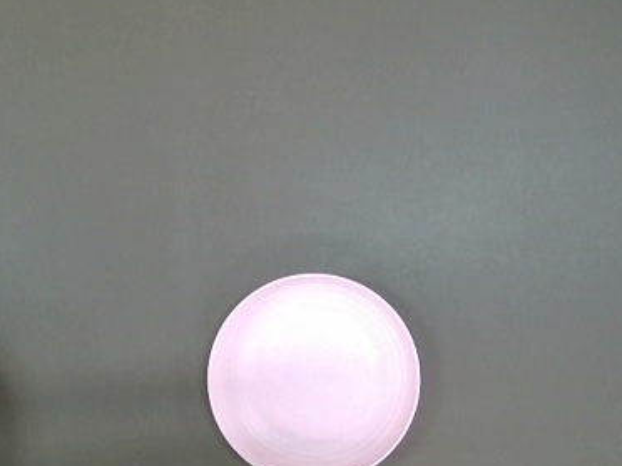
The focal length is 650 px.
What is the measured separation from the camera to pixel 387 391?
1.986 ft

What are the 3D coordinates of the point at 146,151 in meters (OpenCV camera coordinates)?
(-0.157, -0.077, 0.636)

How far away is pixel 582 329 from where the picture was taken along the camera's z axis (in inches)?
23.92

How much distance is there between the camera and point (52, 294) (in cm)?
63.0

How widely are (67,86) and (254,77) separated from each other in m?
0.180

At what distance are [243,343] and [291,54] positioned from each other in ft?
0.917

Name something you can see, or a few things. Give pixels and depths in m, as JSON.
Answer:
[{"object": "pink plate", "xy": [315, 376], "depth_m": 0.611}]

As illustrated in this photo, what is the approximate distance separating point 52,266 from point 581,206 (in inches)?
20.15

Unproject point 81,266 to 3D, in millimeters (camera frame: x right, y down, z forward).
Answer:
(-221, 33, 630)

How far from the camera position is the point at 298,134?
631 mm

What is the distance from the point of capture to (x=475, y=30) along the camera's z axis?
63.1 cm

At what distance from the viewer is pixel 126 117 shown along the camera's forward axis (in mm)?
639

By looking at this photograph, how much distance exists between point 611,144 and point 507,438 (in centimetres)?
30.1

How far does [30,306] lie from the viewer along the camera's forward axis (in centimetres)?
63.0

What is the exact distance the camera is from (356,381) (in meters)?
0.609
